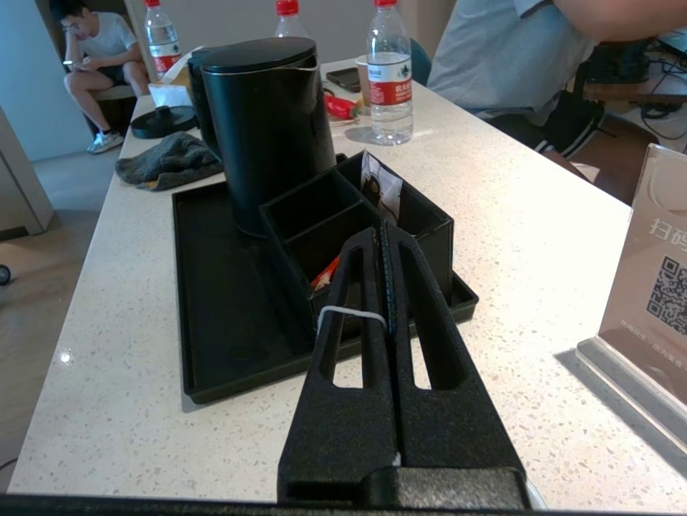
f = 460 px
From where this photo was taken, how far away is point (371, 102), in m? 0.683
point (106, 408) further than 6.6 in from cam Yes
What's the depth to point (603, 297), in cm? 38.6
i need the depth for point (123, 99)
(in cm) 337.3
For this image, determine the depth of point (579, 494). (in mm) 265
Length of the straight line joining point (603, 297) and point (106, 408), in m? 0.411
